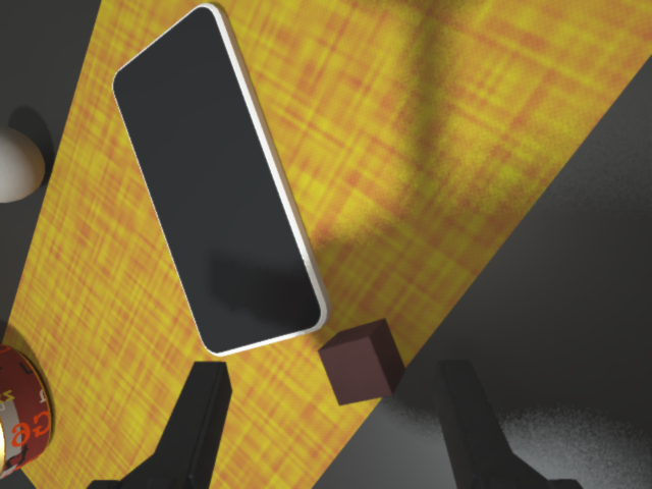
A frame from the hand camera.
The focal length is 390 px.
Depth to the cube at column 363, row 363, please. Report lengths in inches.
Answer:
about 5.5 in
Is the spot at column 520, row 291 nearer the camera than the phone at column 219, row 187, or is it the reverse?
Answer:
the spot at column 520, row 291
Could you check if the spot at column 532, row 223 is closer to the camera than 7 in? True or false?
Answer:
true
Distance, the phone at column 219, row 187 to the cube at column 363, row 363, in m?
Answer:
about 0.097 m
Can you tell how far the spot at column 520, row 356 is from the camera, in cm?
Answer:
about 13.9 cm
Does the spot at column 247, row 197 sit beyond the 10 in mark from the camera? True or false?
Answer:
false
